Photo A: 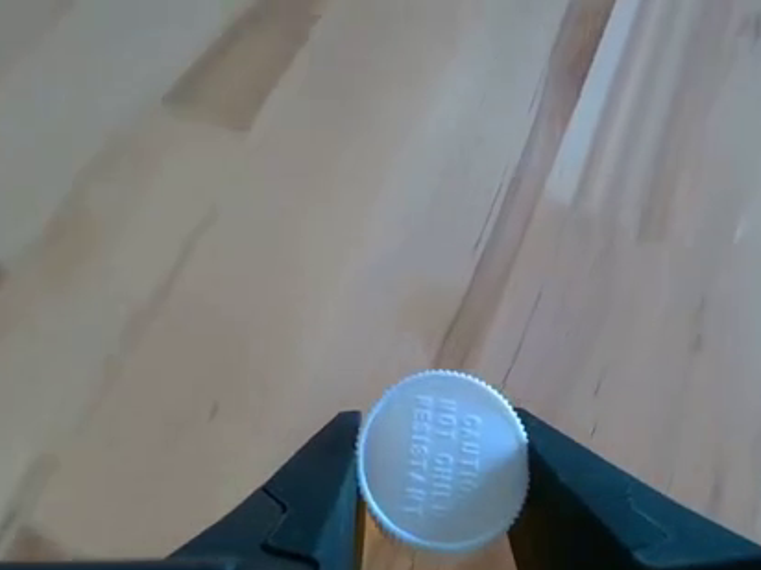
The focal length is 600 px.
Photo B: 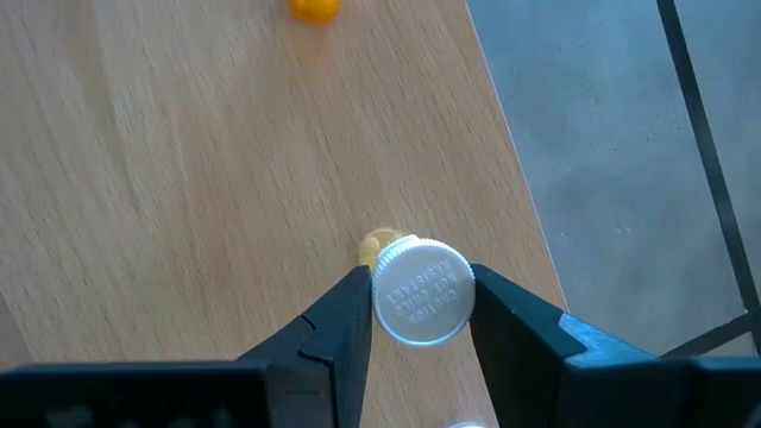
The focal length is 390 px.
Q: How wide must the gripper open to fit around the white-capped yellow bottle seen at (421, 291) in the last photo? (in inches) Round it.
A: 1in
